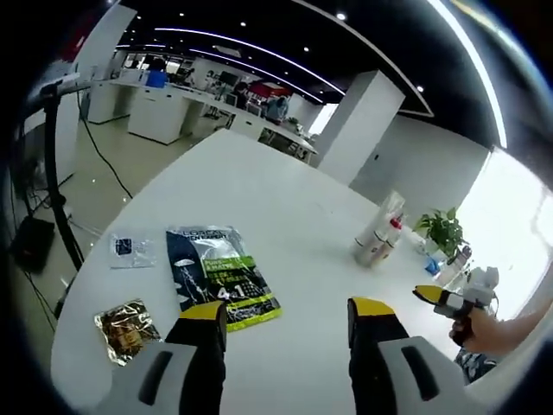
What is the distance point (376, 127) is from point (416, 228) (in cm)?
208.0

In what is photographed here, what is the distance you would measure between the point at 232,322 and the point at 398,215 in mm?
427

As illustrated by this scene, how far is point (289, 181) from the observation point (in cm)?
62.5

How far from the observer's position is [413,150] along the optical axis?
2.458m

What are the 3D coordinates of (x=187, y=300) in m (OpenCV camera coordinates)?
(-0.100, 0.084, 0.157)

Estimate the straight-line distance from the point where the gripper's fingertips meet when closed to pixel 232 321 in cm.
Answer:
8.8

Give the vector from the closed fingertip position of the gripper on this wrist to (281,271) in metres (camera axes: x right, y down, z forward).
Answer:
(-0.003, 0.027, 0.145)

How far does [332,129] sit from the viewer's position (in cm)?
260.5

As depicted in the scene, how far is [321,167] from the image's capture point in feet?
8.900

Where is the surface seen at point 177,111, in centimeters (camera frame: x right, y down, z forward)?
(-134.6, -136.0, 170.3)

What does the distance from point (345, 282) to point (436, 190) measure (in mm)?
2753

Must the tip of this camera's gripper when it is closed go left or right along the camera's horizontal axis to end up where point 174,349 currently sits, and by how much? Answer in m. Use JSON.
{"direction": "left", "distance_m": 0.044}

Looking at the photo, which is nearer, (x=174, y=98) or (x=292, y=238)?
(x=292, y=238)

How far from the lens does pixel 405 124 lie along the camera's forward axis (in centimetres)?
266.3

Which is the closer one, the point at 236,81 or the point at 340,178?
the point at 340,178

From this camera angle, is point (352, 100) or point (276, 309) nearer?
point (276, 309)

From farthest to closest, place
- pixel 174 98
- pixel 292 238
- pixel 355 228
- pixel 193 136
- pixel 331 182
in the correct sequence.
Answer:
pixel 193 136, pixel 174 98, pixel 331 182, pixel 355 228, pixel 292 238

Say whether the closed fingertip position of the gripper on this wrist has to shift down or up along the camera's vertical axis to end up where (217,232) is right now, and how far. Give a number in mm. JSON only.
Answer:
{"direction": "up", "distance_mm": 31}

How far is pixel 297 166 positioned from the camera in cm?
91.1

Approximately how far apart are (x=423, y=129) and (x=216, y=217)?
367.2cm

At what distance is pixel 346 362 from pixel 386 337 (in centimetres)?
17.7

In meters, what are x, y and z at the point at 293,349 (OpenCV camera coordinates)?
(0.010, 0.147, 0.169)

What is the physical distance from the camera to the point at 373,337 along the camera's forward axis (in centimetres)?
6.5

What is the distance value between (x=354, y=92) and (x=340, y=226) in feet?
9.385

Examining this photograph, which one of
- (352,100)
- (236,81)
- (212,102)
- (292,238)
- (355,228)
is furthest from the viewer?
(236,81)

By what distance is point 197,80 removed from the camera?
375.1 cm

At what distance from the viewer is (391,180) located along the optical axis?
9.188 ft
